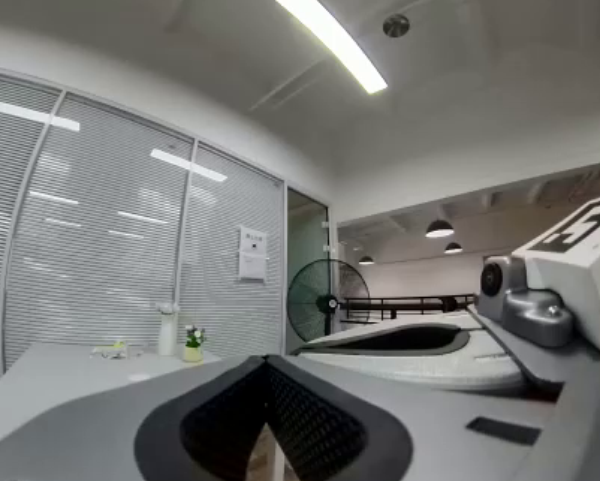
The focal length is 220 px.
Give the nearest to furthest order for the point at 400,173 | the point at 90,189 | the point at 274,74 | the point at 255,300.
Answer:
the point at 90,189 → the point at 255,300 → the point at 274,74 → the point at 400,173

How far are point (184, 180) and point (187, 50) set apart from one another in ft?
5.306

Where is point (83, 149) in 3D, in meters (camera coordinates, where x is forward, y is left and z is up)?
(1.068, 1.478, 0.650)

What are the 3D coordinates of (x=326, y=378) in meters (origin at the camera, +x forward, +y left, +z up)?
(0.083, -0.012, -0.055)

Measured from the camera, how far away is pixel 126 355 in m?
0.890

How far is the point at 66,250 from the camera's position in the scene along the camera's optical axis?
37.38 inches

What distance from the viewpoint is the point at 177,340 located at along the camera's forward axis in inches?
55.77

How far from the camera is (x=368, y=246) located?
4.427m

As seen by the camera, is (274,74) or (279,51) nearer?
(279,51)

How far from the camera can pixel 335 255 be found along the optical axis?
3262 millimetres

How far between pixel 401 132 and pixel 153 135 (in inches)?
120.21

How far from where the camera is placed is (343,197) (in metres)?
3.410

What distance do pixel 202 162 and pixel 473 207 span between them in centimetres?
371.9

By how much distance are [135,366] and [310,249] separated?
8.250ft

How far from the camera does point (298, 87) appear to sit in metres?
2.565

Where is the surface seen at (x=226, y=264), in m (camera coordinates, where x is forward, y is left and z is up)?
(1.888, 0.637, -0.212)

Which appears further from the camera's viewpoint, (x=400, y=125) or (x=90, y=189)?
(x=400, y=125)

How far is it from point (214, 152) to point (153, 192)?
0.752 m

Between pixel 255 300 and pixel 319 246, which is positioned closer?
pixel 255 300

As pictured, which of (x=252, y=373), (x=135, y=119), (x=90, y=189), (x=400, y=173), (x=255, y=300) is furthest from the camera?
(x=400, y=173)

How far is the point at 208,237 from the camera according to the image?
1785 mm

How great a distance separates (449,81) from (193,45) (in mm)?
3275

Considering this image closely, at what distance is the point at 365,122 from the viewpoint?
331.5 centimetres
